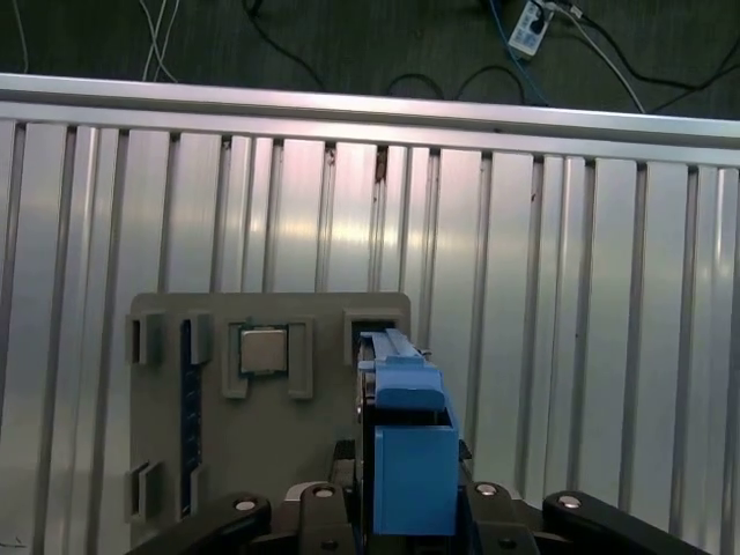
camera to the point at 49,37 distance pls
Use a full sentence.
Seen from the camera, the point at 49,37 lies at a depth of 48.1 inches.
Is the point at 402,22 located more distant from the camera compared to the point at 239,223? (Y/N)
Y
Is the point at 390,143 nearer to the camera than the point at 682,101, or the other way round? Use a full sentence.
In the comparison between the point at 682,101 and the point at 390,143, the closer to the camera is the point at 390,143.
